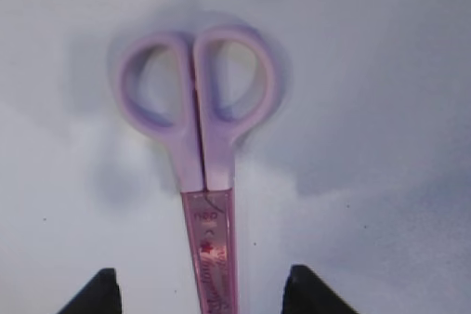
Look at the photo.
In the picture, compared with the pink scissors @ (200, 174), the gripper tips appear lower.
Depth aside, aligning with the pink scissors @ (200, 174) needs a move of 1 millimetre right and 11 millimetres up.
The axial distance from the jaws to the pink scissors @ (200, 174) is 47 millimetres.
